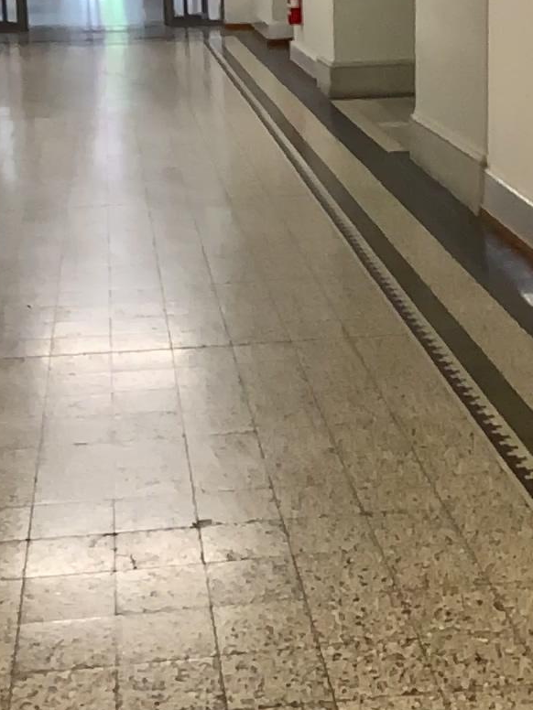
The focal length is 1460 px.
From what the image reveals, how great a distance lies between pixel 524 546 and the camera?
3.37m

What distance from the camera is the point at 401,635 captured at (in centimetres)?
300

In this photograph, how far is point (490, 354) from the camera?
4.73 metres

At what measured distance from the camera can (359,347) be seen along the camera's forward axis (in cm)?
482

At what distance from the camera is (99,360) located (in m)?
4.73

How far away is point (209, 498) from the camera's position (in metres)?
3.68
